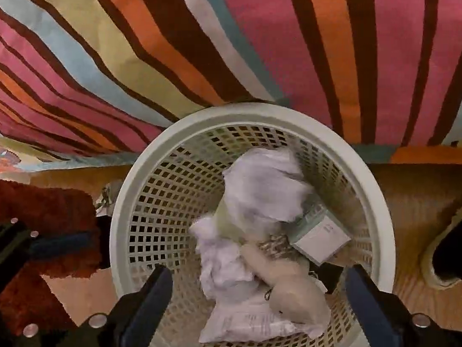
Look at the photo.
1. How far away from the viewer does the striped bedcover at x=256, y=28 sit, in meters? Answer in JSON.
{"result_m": 0.111}
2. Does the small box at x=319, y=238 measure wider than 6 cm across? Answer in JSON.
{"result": false}
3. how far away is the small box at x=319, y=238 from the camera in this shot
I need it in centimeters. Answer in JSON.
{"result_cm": 22.5}
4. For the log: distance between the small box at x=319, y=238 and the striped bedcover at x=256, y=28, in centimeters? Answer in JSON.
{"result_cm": 17.4}
